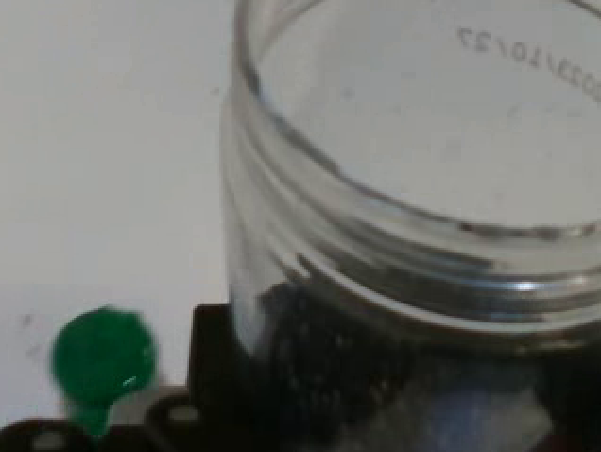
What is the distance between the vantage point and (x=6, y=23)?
2.080 ft

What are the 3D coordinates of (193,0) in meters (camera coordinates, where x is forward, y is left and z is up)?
(0.644, 0.060, 0.129)

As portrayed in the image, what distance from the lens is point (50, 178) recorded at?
56.0 cm

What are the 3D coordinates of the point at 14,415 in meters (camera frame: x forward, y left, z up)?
(0.473, 0.119, -0.079)

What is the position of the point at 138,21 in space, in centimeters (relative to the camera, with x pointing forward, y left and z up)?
(63.3, 9.0, 11.5)

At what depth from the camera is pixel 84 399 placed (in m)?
0.36

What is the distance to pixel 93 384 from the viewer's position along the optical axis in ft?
1.20

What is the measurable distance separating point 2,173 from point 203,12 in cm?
15.4

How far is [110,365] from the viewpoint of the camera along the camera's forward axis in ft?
1.21

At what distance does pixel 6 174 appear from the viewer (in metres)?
0.56

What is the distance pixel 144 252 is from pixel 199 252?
0.084 ft

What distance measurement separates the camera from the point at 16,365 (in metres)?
0.49

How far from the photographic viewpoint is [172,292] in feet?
1.69

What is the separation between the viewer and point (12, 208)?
548 millimetres
